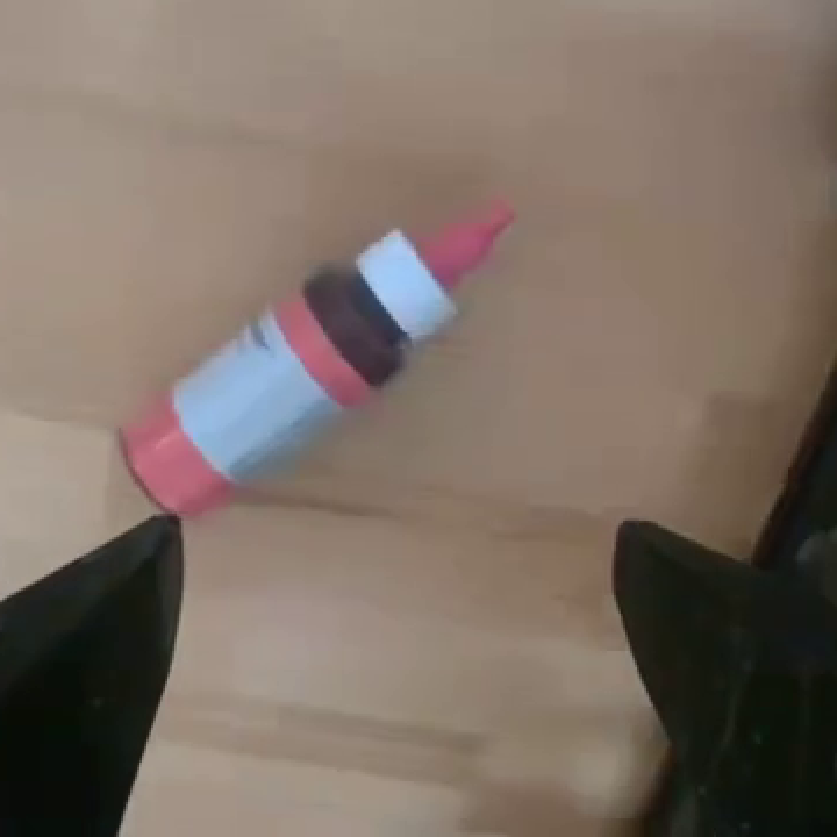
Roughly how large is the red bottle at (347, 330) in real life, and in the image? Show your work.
Real size ≈ 12.6 cm
Endpoints: (145, 487), (503, 210)
Apparent size = √((503 − 145)² + (487 − 210)²) = 453 px
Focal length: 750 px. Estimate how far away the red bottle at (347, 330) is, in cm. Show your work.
Distance = focal length × real size / apparent size = 750 × 12.6 / 453 = 20.9 cm
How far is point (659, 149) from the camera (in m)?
0.208
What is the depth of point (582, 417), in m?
0.236
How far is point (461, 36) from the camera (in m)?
0.198
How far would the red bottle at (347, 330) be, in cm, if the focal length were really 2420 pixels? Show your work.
Distance = focal length × real size / apparent size = 2420 × 12.6 / 453 = 67.3 cm
